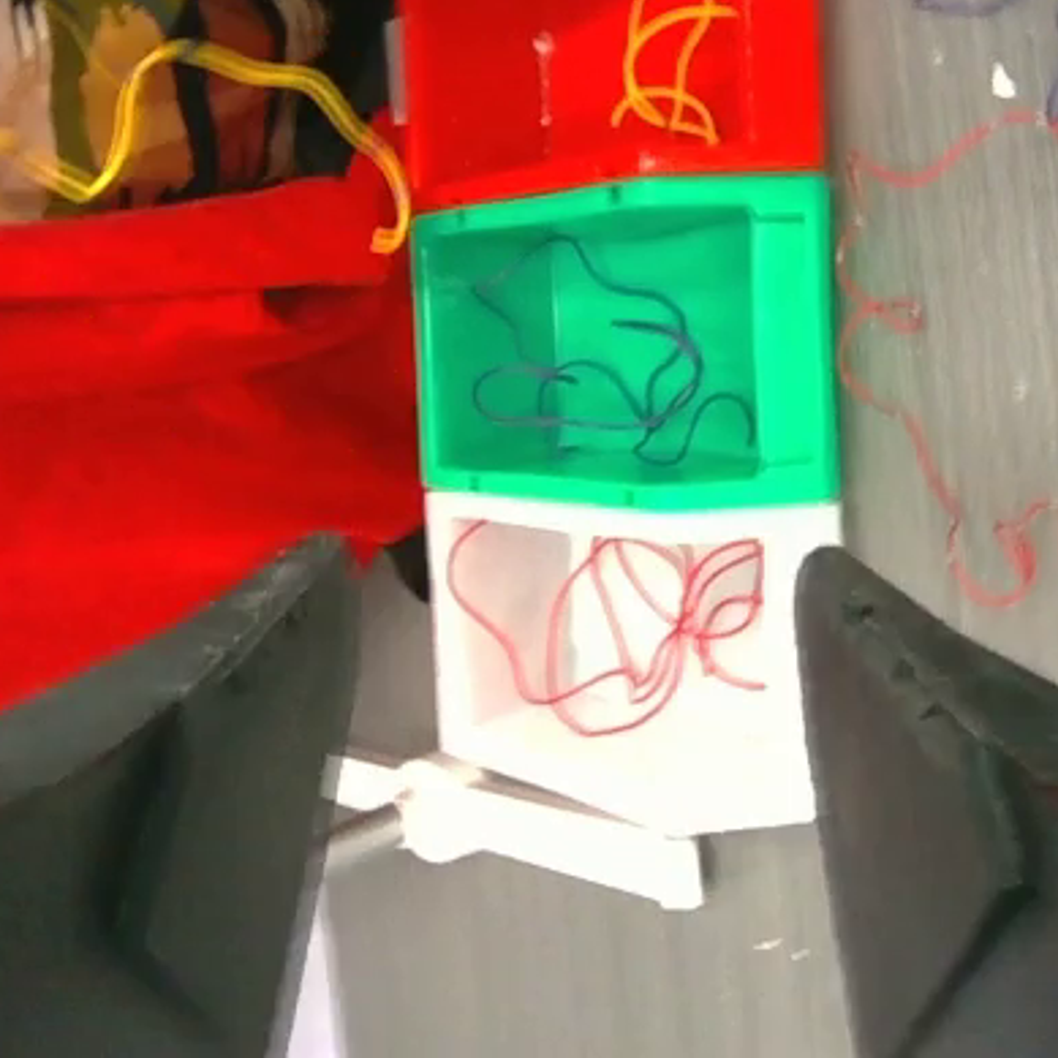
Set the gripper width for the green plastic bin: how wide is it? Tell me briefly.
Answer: The green plastic bin has a width of 118 millimeters.
